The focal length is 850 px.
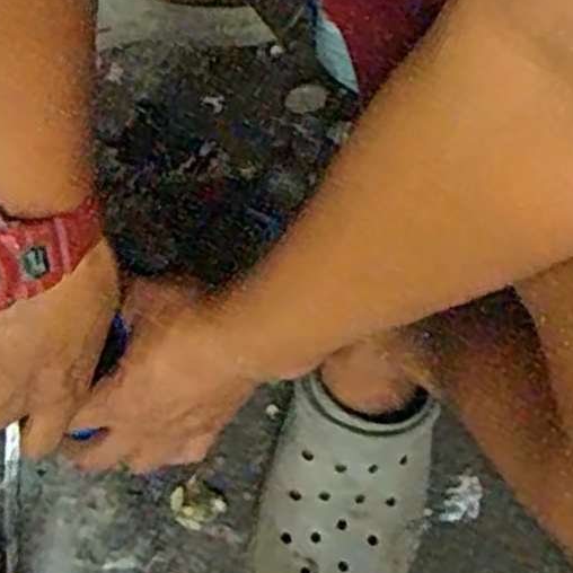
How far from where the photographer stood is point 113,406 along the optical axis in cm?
48.7

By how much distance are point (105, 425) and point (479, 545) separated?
1.063 feet

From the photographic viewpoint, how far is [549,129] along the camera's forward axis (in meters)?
0.257

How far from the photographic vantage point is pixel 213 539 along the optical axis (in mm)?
670

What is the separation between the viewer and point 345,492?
2.048 ft

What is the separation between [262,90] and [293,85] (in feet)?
0.093

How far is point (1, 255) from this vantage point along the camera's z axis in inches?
12.93

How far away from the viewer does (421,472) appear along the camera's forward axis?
64.7 centimetres

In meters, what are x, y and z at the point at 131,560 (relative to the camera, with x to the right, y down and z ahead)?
(-0.121, 0.209, 0.672)

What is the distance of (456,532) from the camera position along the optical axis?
0.676 metres

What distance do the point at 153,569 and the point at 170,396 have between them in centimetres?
25.0

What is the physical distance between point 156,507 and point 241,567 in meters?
0.079

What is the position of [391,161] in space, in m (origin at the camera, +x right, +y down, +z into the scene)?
(0.037, -0.045, 0.302)

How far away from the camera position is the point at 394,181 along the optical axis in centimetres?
30.3

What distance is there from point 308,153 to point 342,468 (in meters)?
0.251

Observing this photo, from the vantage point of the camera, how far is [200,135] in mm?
730

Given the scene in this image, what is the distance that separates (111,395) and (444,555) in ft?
1.043

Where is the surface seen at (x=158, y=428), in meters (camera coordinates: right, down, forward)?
(-0.074, 0.080, 0.495)
